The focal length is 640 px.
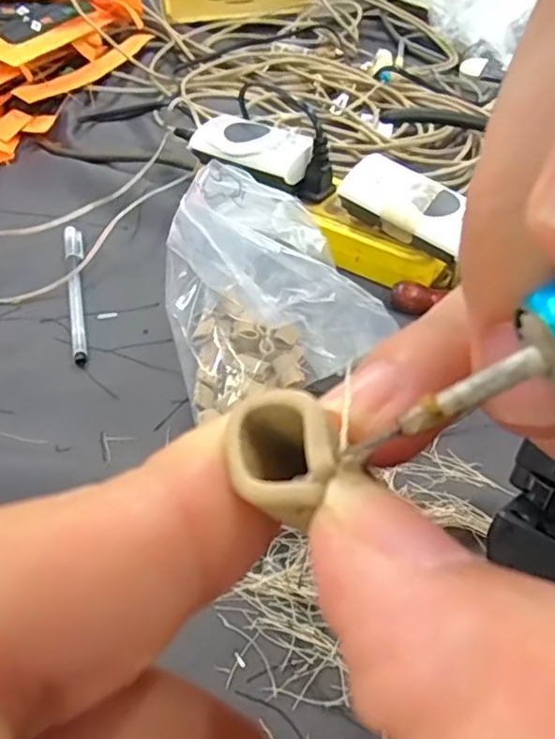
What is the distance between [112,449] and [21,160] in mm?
347

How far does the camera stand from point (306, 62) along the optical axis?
65.0 centimetres

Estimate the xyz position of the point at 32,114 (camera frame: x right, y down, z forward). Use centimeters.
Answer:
(-22.8, -23.7, 58.5)

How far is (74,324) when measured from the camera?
0.407 meters

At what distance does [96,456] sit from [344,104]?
442mm

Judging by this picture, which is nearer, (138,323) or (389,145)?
(138,323)

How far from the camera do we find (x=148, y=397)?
37.1 cm

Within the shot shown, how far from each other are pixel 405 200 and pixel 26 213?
296mm

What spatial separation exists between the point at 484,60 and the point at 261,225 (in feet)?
1.526

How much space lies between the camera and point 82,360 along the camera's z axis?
1.266 ft

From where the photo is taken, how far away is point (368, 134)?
560mm

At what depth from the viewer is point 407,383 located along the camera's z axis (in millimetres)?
65

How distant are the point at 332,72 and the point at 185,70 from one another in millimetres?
174

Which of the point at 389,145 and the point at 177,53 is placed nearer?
the point at 389,145

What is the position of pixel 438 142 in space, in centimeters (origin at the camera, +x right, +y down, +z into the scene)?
(14.3, -20.3, 55.7)

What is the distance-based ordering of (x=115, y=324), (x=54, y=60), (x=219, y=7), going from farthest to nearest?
(x=219, y=7) → (x=54, y=60) → (x=115, y=324)

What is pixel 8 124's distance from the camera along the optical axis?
0.569m

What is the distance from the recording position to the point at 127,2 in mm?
712

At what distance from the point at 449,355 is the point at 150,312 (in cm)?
36.5

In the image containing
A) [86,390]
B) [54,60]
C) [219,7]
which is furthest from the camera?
[219,7]

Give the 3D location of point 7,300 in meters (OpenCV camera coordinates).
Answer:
(-0.181, -0.047, 0.428)

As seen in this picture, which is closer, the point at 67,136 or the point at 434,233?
the point at 434,233

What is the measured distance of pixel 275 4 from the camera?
758 millimetres
